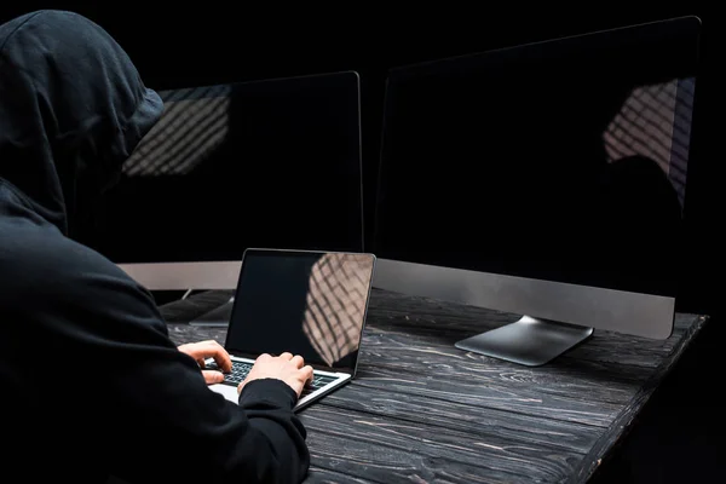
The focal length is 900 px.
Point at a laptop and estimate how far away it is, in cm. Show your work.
Position in the image: (299, 315)
Edge pixels: (209, 386), (374, 258)
Apparent size = sqrt((374 - 209)**2 + (386 - 258)**2) = 209 px
Actual size ~ 35.1 cm
Depth = focal length * actual size / apparent size = 900 * 35.1 / 209 = 151.1 cm
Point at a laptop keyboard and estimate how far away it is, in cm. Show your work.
Position in the image: (247, 367)
Edge pixels: (206, 368), (334, 380)
Apparent size = sqrt((334 - 206)**2 + (380 - 368)**2) = 129 px
Actual size ~ 20.3 cm
Depth = focal length * actual size / apparent size = 900 * 20.3 / 129 = 141.6 cm
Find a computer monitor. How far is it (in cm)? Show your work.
Position in the image: (543, 184)
Edge pixels: (408, 293), (698, 32)
Apparent size = sqrt((698 - 408)**2 + (293 - 32)**2) = 390 px
Actual size ~ 65.3 cm
Depth = focal length * actual size / apparent size = 900 * 65.3 / 390 = 150.7 cm
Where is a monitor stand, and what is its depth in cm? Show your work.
Position in the image: (526, 340)
Edge pixels: (456, 346), (592, 333)
Apparent size = sqrt((592 - 456)**2 + (346 - 333)**2) = 137 px
Actual size ~ 24.1 cm
Depth = focal length * actual size / apparent size = 900 * 24.1 / 137 = 158.3 cm
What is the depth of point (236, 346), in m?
1.528
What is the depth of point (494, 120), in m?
1.570
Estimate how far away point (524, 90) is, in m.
1.525
